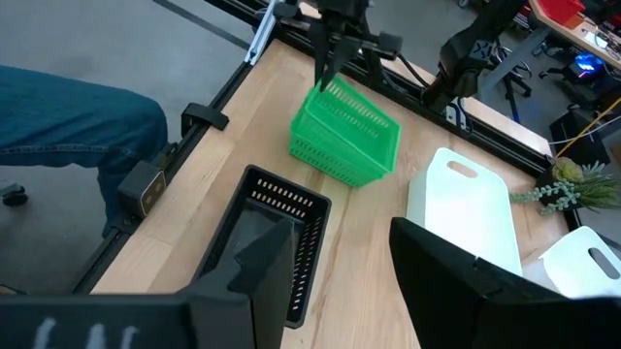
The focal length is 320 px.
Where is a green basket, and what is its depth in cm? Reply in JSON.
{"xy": [352, 124], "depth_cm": 51.8}
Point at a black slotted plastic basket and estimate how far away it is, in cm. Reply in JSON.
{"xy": [270, 195], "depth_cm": 39.5}
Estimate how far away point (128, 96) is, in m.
0.548
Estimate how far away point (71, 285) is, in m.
0.294
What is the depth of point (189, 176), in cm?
39.8
